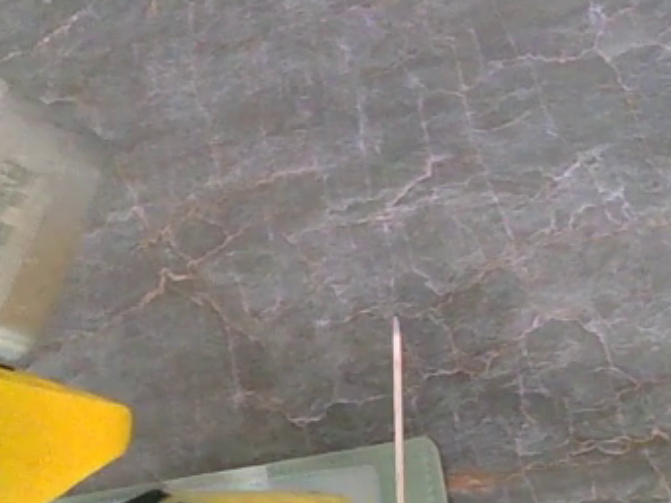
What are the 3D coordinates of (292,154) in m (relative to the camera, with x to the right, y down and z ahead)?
(-0.014, -0.032, 0.264)

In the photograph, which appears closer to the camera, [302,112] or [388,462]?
[388,462]

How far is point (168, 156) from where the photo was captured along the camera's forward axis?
29.0 cm

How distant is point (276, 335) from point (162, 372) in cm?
4.9

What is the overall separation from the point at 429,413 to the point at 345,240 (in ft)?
0.20

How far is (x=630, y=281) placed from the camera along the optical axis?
20.4 cm

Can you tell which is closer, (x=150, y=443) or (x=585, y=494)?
(x=585, y=494)

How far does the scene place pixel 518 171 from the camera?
22.5 centimetres

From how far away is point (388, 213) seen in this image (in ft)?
0.80

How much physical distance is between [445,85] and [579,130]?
45 mm

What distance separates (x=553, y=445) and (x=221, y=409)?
0.11 metres

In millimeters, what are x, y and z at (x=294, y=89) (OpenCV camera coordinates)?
(-13, -55, 268)

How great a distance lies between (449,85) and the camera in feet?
0.79

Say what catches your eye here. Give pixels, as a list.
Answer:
- thin credit card (398, 415)

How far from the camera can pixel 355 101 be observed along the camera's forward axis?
0.838 feet

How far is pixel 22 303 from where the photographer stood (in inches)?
5.65

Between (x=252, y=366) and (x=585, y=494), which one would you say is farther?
(x=252, y=366)

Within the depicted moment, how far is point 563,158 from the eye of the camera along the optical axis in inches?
8.61
